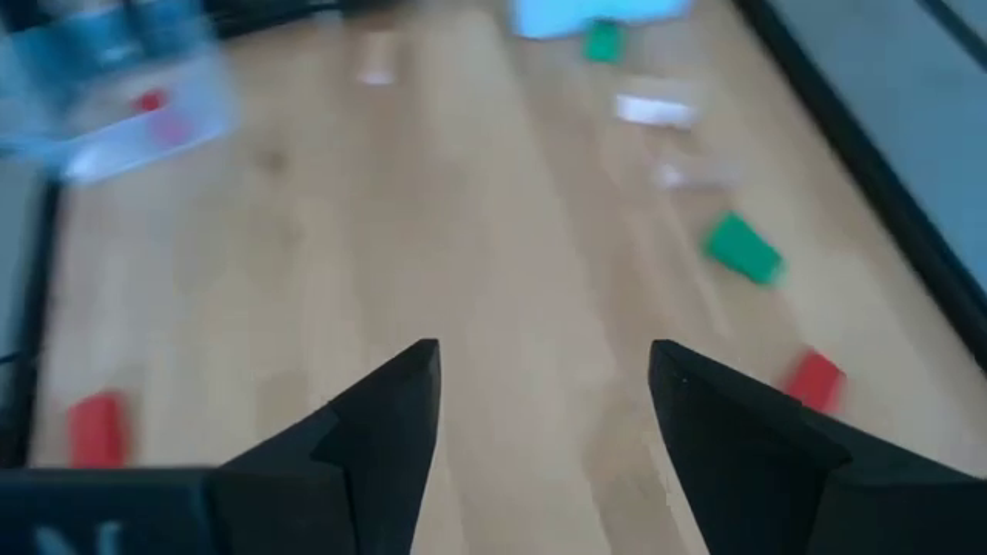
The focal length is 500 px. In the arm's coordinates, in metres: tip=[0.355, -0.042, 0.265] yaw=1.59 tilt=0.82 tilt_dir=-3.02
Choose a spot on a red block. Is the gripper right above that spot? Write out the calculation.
Red block: pixel (97, 417)
Spot straight below the gripper: (548, 467)
Offset right in the image ~ -0.357 m
Offset up in the image ~ 0.037 m
Image right, in the arm's axes = (cos(yaw), sin(yaw)) = (cos(1.59), sin(1.59)) = (-0.019, 1.000)
Image up, in the arm's axes = (-sin(yaw), cos(yaw)) = (-1.000, -0.019)
Move = offset right * image right + offset up * image up = -0.357 * (-0.019, 1.000) + 0.037 * (-1.000, -0.019) = (-0.030, -0.358) m
Target = tip + move = (0.355, -0.042) + (-0.030, -0.358) = (0.325, -0.400) m
Distance to move = sqrt((-0.030)**2 + (-0.358)**2) = 0.359 m
Lined up (within 0.02 m)? 0.359 >= 0.02, so no
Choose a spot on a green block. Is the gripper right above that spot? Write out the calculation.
Green block: pixel (734, 245)
Spot straight below the gripper: (548, 467)
Offset right in the image ~ 0.155 m
Offset up in the image ~ 0.162 m
Image right, in the arm's axes = (cos(yaw), sin(yaw)) = (cos(1.59), sin(1.59)) = (-0.019, 1.000)
Image up, in the arm's axes = (-sin(yaw), cos(yaw)) = (-1.000, -0.019)
Move = offset right * image right + offset up * image up = 0.155 * (-0.019, 1.000) + 0.162 * (-1.000, -0.019) = (-0.165, 0.152) m
Target = tip + move = (0.355, -0.042) + (-0.165, 0.152) = (0.190, 0.110) m
Distance to move = sqrt((-0.165)**2 + 0.152**2) = 0.224 m
Lined up (within 0.02 m)? 0.224 >= 0.02, so no
